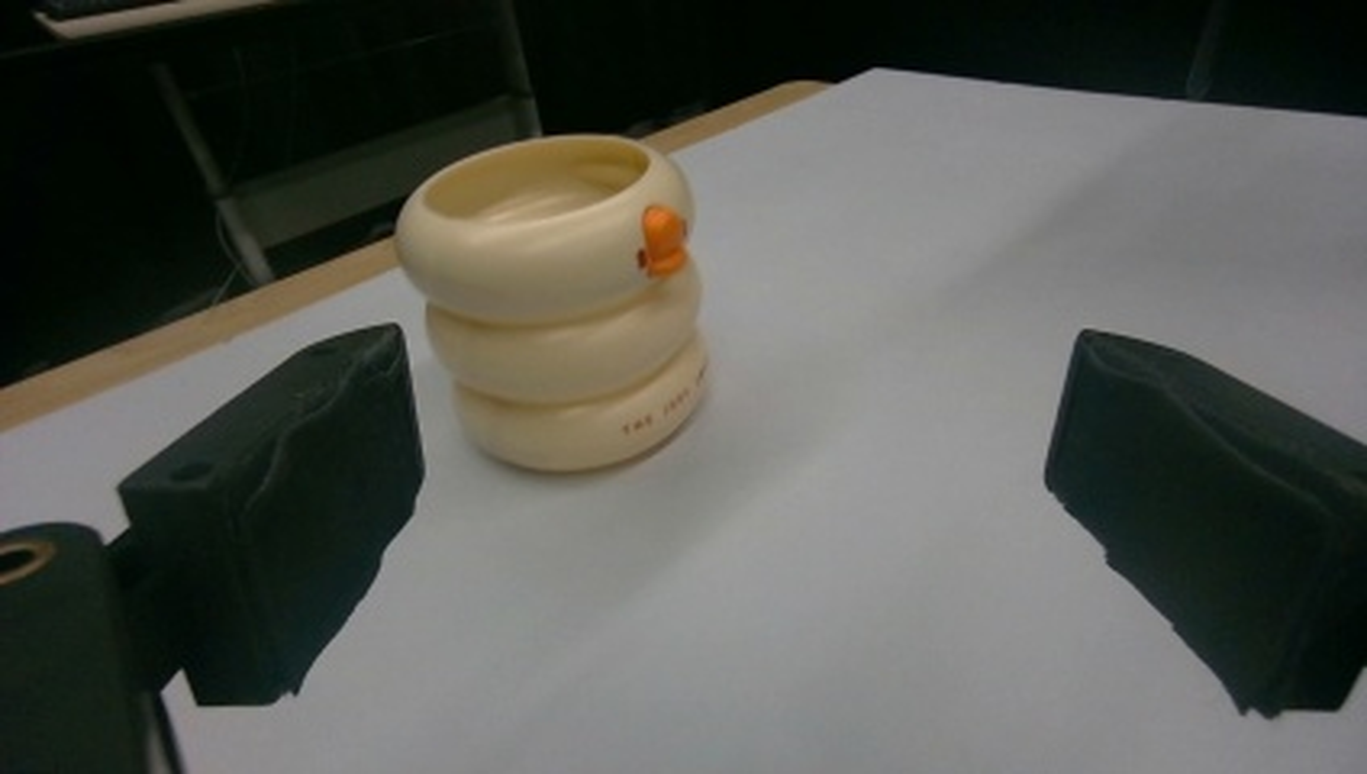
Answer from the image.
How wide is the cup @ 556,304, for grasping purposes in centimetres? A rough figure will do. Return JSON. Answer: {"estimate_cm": 10}
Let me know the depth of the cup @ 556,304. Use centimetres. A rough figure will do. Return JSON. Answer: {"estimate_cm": 22}
